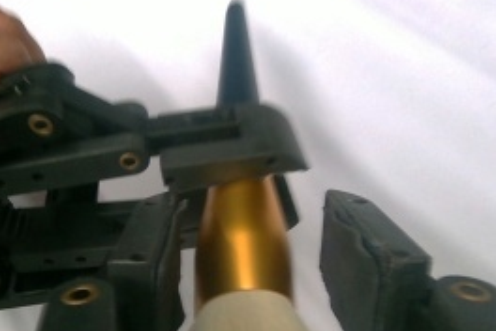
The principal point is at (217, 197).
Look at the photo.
Input: Tell me the x, y and z of the gold ferrule as seen from the camera, in centimeters, with x right, y down, z forward.
Output: (0.5, 1.1, 8.6)
